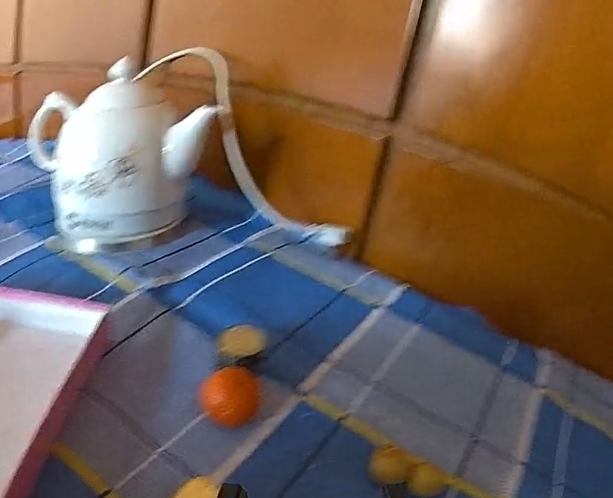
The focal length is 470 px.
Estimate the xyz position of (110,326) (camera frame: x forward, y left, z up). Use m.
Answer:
(0.339, 0.151, -0.054)

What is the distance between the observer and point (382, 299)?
0.473 m

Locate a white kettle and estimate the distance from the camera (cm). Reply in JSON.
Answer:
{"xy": [114, 180], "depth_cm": 43.7}

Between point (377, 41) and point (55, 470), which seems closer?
point (55, 470)

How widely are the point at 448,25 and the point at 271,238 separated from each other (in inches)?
12.11

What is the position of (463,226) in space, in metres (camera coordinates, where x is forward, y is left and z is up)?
(0.487, -0.165, 0.029)

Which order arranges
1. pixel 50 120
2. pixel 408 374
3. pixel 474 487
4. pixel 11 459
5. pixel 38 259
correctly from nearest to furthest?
pixel 11 459, pixel 474 487, pixel 408 374, pixel 38 259, pixel 50 120

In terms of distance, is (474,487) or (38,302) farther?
(38,302)

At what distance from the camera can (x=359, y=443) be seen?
30.4cm

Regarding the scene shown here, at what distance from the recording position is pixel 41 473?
0.227m

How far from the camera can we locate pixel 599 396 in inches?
15.79

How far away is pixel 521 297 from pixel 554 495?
234 mm

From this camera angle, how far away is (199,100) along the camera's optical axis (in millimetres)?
602

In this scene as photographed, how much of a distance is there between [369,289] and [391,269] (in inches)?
2.70

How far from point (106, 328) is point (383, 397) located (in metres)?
0.220

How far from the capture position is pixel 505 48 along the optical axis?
0.407 m

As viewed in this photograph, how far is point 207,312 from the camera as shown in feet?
1.300

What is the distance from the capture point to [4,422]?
0.251m
